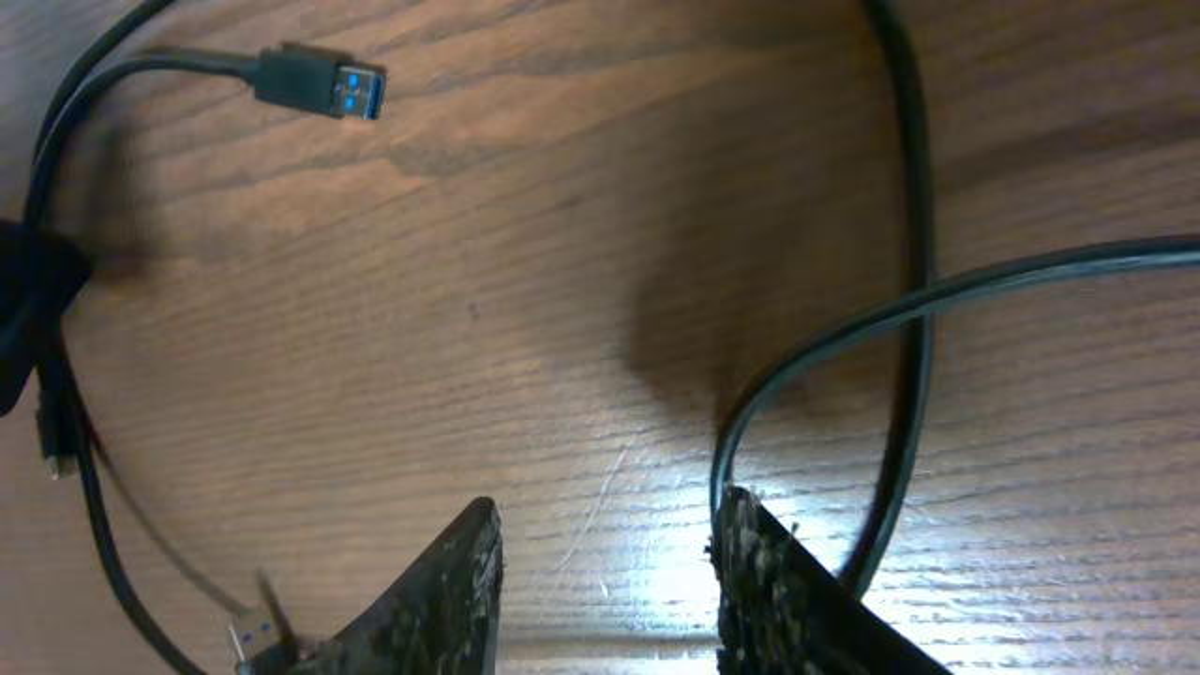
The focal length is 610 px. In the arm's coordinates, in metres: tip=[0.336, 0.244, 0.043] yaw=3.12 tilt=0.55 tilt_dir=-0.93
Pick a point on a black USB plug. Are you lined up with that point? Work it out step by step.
Black USB plug: pixel (314, 81)
Going straight down, the gripper lands at: (672, 482)
Error right in the picture ≈ -0.099 m
Error up in the picture ≈ 0.103 m
Picture right, in the arm's axes = (cos(yaw), sin(yaw)) = (cos(3.12), sin(3.12)) = (-1.000, 0.022)
Picture up, in the arm's axes = (-sin(yaw), cos(yaw)) = (-0.022, -1.000)
Move = error right × picture right + error up × picture up = -0.099 × (-1.000, 0.022) + 0.103 × (-0.022, -1.000) = (0.097, -0.105) m
Goal = tip + move = (0.336, 0.244) + (0.097, -0.105) = (0.433, 0.139) m
Distance to move = √(0.097² + (-0.105)²) = 0.143 m
Lined up (within 0.02 m)? 0.143 ≥ 0.02, so no
